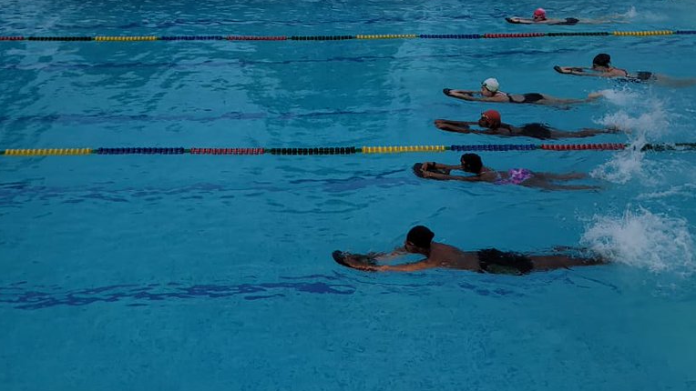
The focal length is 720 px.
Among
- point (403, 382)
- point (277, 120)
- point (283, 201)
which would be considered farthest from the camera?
point (277, 120)

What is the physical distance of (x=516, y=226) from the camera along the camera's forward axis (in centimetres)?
652

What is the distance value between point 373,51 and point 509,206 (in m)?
4.47

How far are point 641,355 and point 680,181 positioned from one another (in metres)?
2.68

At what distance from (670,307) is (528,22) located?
21.5ft

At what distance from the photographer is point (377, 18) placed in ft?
38.3

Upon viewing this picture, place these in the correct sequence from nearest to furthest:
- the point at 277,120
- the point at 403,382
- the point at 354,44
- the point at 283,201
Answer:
the point at 403,382
the point at 283,201
the point at 277,120
the point at 354,44

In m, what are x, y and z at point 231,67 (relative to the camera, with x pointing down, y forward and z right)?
(-1.76, 9.94, -1.60)

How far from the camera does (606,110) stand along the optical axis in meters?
8.45

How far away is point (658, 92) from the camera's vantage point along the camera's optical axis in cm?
895

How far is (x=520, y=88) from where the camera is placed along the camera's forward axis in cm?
924

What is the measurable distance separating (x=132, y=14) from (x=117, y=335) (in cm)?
794

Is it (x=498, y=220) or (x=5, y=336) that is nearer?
(x=5, y=336)

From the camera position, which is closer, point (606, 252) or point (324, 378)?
point (324, 378)

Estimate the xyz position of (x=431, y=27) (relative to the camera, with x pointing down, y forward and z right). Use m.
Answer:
(-2.62, 11.31, 1.30)

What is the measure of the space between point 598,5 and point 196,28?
21.8 feet

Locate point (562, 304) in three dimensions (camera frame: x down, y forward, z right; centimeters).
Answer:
(85, 556, 167)

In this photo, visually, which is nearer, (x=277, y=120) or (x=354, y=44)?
(x=277, y=120)

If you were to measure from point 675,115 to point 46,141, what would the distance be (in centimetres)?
713

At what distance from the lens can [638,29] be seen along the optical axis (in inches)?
436

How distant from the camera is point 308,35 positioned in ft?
36.1

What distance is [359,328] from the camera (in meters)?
5.33

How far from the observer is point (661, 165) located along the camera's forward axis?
7334mm
